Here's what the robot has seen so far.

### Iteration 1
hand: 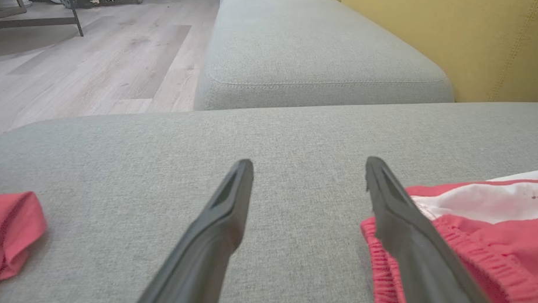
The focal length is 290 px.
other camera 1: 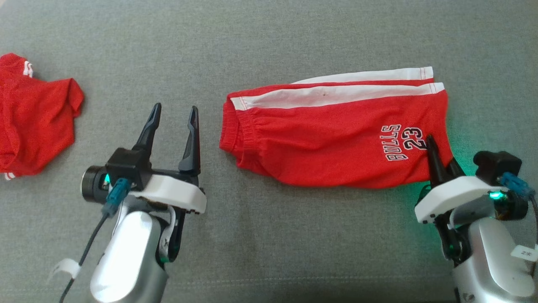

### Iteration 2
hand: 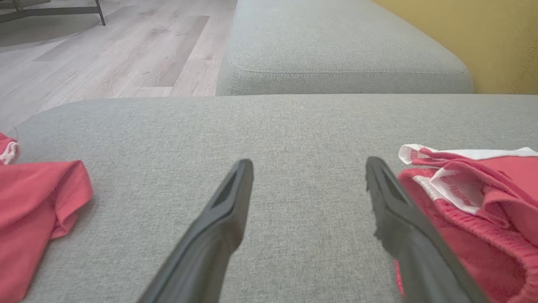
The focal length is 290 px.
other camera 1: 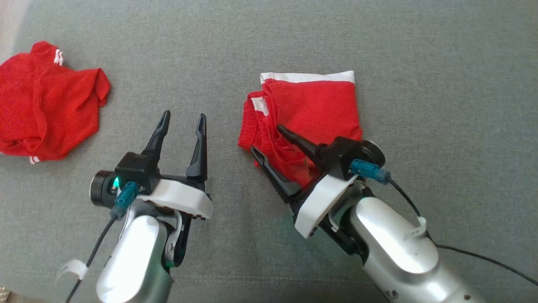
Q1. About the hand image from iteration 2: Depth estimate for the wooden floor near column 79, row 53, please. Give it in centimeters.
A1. approximately 153.0 centimetres

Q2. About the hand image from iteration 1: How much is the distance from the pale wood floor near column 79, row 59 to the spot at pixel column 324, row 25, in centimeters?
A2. approximately 139.0 centimetres

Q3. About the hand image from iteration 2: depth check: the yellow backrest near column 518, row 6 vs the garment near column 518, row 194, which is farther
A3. the yellow backrest

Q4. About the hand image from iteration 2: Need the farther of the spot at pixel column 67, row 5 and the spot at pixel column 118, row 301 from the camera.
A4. the spot at pixel column 67, row 5

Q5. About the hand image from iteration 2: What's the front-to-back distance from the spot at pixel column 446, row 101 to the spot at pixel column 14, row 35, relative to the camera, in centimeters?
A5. approximately 140.2 centimetres

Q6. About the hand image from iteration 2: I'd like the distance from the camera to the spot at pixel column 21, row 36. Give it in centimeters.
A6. approximately 175.7 centimetres

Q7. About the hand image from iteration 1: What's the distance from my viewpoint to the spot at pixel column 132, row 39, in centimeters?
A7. approximately 189.0 centimetres

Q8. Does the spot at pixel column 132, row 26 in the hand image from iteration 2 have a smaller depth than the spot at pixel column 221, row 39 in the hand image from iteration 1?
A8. no

